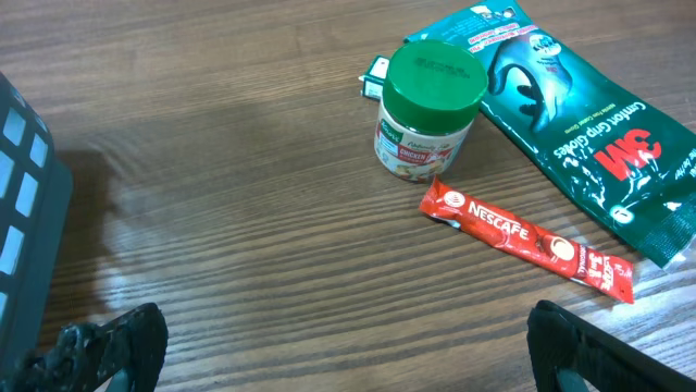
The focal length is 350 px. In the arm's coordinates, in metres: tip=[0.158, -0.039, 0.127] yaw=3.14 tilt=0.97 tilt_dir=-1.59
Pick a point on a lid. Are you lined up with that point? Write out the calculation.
Lid: pixel (436, 82)
Going straight down, the gripper lands at: (342, 362)
Offset right in the image ≈ 0.056 m
Offset up in the image ≈ 0.156 m
Image right, in the arm's axes = (cos(yaw), sin(yaw)) = (cos(3.14), sin(3.14)) = (-1.000, 0.002)
Image up, in the arm's axes = (-sin(yaw), cos(yaw)) = (-0.002, -1.000)
Move = offset right · image right + offset up · image up = 0.056 · (-1.000, 0.002) + 0.156 · (-0.002, -1.000) = (-0.056, -0.156) m
Target = tip + move = (0.158, -0.039) + (-0.056, -0.156) = (0.102, -0.195) m
Distance to move = √((-0.056)² + (-0.156)²) = 0.166 m
Lined up (within 0.02 m)? 0.166 ≥ 0.02, so no
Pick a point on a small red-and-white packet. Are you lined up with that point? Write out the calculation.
Small red-and-white packet: pixel (506, 232)
Going straight down, the gripper lands at: (342, 362)
Offset right in the image ≈ 0.115 m
Offset up in the image ≈ 0.084 m
Image right, in the arm's axes = (cos(yaw), sin(yaw)) = (cos(3.14), sin(3.14)) = (-1.000, 0.002)
Image up, in the arm's axes = (-sin(yaw), cos(yaw)) = (-0.002, -1.000)
Move = offset right · image right + offset up · image up = 0.115 · (-1.000, 0.002) + 0.084 · (-0.002, -1.000) = (-0.115, -0.084) m
Target = tip + move = (0.158, -0.039) + (-0.115, -0.084) = (0.043, -0.123) m
Distance to move = √((-0.115)² + (-0.084)²) = 0.142 m
Lined up (within 0.02 m)? 0.142 ≥ 0.02, so no
